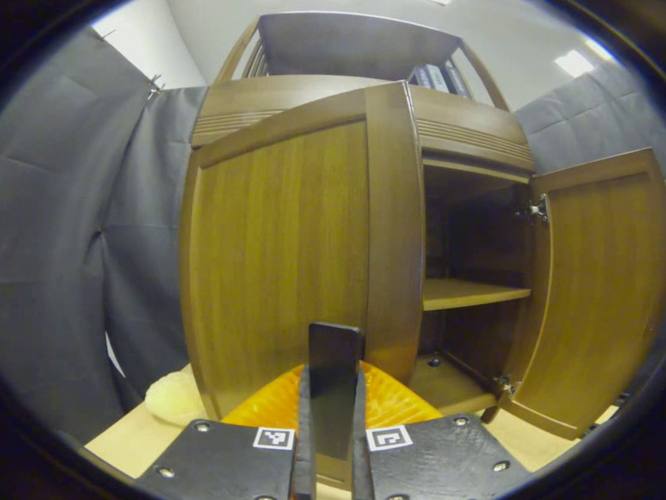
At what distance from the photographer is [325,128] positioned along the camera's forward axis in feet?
0.581

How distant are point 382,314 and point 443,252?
2.049 feet

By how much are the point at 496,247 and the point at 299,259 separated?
1.609ft

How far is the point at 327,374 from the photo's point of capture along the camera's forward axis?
0.131 metres

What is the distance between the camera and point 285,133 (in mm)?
189

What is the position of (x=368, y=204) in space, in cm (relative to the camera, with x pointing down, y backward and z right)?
(-3.5, -16.3, 2.4)

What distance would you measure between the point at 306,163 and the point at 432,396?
0.587 m

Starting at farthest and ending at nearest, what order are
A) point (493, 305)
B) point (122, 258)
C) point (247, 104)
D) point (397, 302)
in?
1. point (122, 258)
2. point (493, 305)
3. point (247, 104)
4. point (397, 302)

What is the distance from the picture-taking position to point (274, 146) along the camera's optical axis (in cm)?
19.5

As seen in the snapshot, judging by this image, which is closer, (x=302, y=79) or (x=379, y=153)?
(x=379, y=153)

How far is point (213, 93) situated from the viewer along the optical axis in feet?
0.968

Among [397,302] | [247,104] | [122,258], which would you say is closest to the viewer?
[397,302]

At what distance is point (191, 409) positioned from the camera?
348 millimetres

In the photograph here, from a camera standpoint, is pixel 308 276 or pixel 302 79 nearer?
pixel 308 276

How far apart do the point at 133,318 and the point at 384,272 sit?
1.003m

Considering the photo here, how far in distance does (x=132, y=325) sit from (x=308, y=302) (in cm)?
95.6

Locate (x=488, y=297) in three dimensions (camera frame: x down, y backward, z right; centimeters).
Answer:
(9.1, -35.0, 26.2)

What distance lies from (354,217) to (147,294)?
0.939 metres

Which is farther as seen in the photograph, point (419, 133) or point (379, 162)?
point (419, 133)

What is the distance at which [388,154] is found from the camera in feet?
0.510

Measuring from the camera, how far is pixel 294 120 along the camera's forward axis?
0.185 meters

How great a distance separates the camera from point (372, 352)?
6.10 inches

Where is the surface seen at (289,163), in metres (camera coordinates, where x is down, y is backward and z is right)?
(-0.080, -0.189, -0.035)
